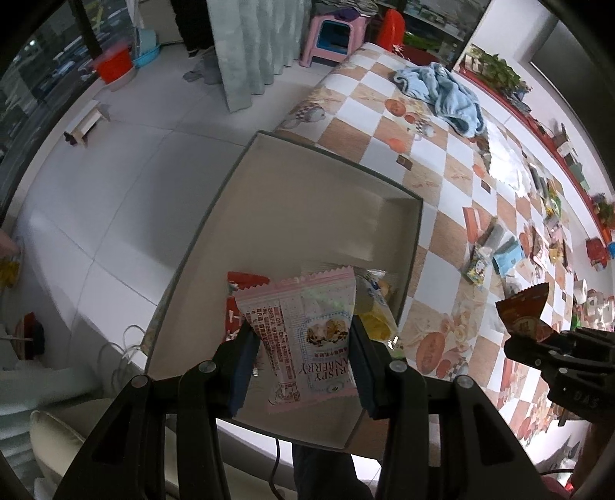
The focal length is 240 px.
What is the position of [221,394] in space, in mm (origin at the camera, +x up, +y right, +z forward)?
(-44, -27, 67)

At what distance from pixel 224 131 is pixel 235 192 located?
94.9 centimetres

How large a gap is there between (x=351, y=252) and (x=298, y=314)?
0.154 m

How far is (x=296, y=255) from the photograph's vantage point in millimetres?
241

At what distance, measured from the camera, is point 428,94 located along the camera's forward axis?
0.329 m

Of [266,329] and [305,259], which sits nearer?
[266,329]

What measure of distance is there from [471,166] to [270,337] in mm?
433

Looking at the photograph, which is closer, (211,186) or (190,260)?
(190,260)

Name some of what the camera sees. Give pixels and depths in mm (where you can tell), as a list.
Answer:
- shallow grey box (230, 184): 231 mm
- yellow chips bag (374, 312): 173 mm
- dark red packet (522, 315)
- checkered table (434, 192): 294 mm
- pink cranberry snack packet (303, 330): 110 mm

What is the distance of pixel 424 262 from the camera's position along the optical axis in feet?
0.873

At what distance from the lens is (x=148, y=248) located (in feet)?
2.649

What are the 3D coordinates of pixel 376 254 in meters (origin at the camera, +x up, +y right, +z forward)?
(0.008, 0.081, 0.252)

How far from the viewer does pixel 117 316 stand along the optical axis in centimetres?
73.3

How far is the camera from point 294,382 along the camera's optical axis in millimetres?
114

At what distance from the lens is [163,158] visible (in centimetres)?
91.1

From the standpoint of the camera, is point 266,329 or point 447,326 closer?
point 266,329

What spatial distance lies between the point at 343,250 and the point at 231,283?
0.393 ft

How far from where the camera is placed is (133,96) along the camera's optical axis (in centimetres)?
103.3
